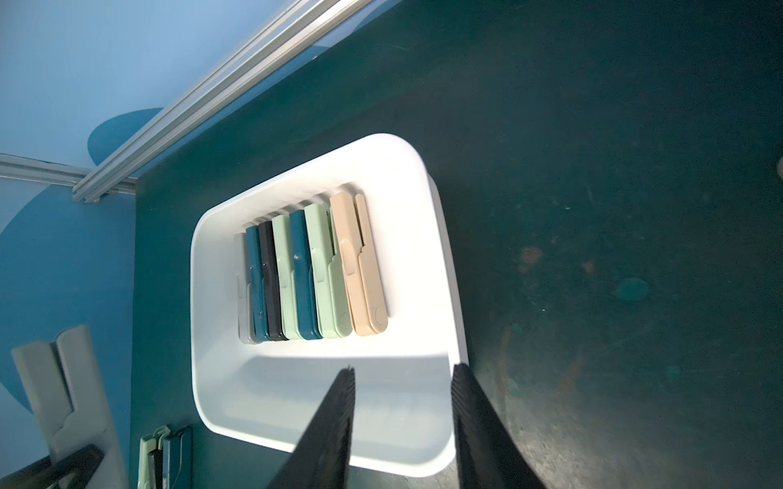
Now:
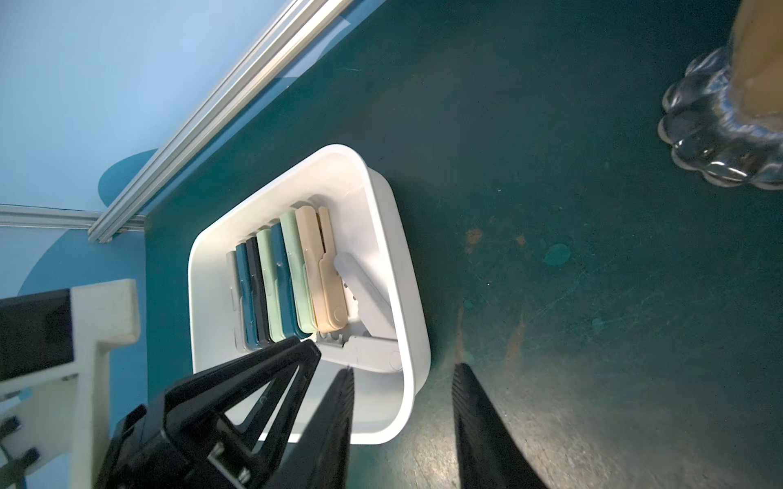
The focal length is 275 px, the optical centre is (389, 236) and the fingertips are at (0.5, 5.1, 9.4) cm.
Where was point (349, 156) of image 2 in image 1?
[400, 148]
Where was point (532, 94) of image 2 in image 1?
[620, 104]
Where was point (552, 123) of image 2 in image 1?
[642, 141]
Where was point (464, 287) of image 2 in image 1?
[513, 309]
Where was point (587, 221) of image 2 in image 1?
[674, 258]
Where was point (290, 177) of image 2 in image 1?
[325, 162]
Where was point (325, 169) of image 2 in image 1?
[368, 157]
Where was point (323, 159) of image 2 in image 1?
[368, 147]
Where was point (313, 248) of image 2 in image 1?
[351, 239]
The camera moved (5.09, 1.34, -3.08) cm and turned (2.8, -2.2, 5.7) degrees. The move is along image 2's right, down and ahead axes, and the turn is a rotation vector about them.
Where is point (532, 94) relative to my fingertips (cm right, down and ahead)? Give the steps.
In image 1: (620, 104)
Lens distortion: small
Corrected for the turn = (620, 104) rotated by (-2.8, 2.2, -5.7) degrees = (619, 93)
Disparity in x = 619 - 532 = 87 px
Pixels from centre = 619 - 389 = 230 px
Depth = (focal length · move right - pixels from centre · move ahead) / disparity = (275 · 5.09 - 230 · (-3.08)) / 87 = (1399.75 - (-708.4)) / 87 = 2108.15 / 87 = 24.2 cm
Right of the camera ≈ 12.6 cm
Down from the camera ≈ -11.8 cm
Offset = (right, down, depth) - fingertips = (12.6, -11.8, 24.2) - (0.5, 5.1, 9.4) = (12.1, -16.9, 14.8) cm
Is that point where the fingertips would close? no
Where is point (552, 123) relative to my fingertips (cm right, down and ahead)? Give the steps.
In image 1: (642, 141)
Lens distortion: small
Corrected for the turn = (642, 141) rotated by (-2.8, 2.2, -5.7) degrees = (647, 127)
Disparity in x = 647 - 552 = 95 px
Pixels from centre = 647 - 389 = 258 px
Depth = (focal length · move right - pixels from centre · move ahead) / disparity = (275 · 5.09 - 258 · (-3.08)) / 95 = (1399.75 - (-794.64)) / 95 = 2194.39 / 95 = 23.1 cm
Right of the camera ≈ 13.7 cm
Down from the camera ≈ -8.9 cm
Offset = (right, down, depth) - fingertips = (13.7, -8.9, 23.1) - (0.5, 5.1, 9.4) = (13.2, -14.0, 13.7) cm
Is that point where the fingertips would close? no
